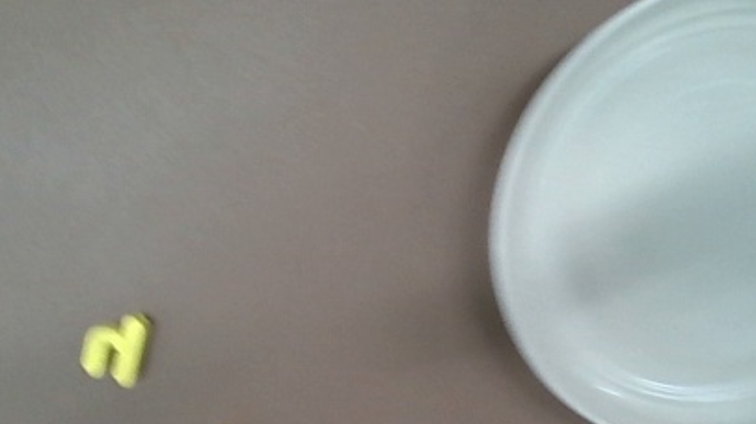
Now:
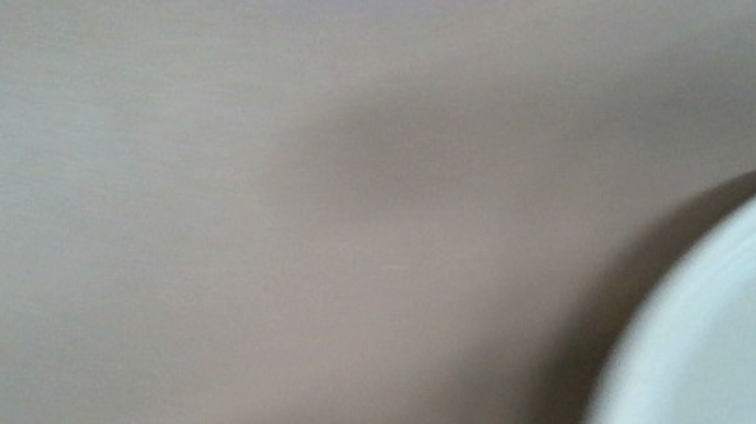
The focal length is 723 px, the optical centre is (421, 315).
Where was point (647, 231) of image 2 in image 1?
[536, 80]
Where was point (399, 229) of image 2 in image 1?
[367, 99]
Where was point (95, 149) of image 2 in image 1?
[167, 70]
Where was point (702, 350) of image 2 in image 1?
[584, 158]
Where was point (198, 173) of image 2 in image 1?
[233, 78]
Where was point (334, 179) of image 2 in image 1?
[320, 70]
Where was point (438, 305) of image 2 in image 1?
[400, 149]
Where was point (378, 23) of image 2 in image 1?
out of view
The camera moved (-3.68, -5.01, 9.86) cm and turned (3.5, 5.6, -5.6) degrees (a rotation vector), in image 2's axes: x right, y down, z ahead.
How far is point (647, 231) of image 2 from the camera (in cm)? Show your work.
In image 1: (536, 80)
Lens distortion: small
Without the rotation = (536, 80) rotated by (-3.5, -5.6, 5.6) degrees = (483, 139)
Shift in x = 483 − 647 = -164 px
Pixels from centre = 483 − 421 = 62 px
Depth = (focal length × move right − pixels from centre × move ahead) ÷ shift = (723 × (-3.68) − 62 × 9.86) ÷ (-164) = (-2660.64 − 611.32) ÷ (-164) = -3271.96 ÷ (-164) = 20.0 cm
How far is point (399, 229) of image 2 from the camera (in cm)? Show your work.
In image 1: (367, 99)
Lens distortion: small
Without the rotation = (367, 99) rotated by (-3.5, -5.6, 5.6) degrees = (316, 137)
Shift in y = 137 − 229 = -92 px
Pixels from centre = 137 − 315 = -178 px
Depth = (focal length × move down − pixels from centre × move ahead) ÷ shift = (723 × (-5.01) − (-178) × 9.86) ÷ (-92) = (-3622.23 − (-1755.08)) ÷ (-92) = -1867.15 ÷ (-92) = 20.3 cm
